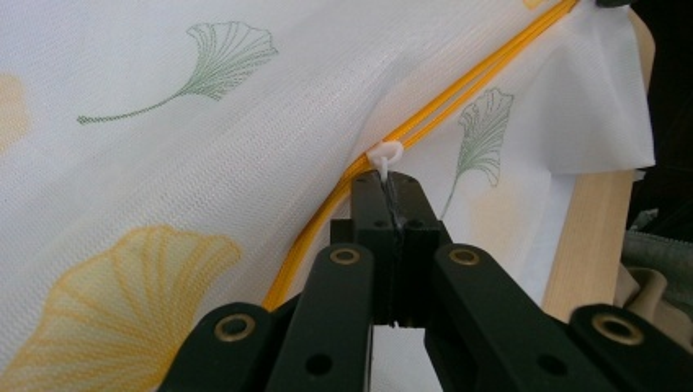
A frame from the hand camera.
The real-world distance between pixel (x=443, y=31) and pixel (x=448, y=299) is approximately 8.4cm.
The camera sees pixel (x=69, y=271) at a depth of 9.7cm.
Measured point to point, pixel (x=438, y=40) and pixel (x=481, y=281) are 7.8cm apart.
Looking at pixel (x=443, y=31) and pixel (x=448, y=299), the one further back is pixel (x=443, y=31).
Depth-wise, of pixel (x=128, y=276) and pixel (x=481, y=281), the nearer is pixel (x=481, y=281).
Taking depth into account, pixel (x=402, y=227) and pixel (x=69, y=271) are 9.1cm apart.
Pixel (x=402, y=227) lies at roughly 8.2cm from the camera.
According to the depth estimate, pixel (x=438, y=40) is 10.9cm from the camera.
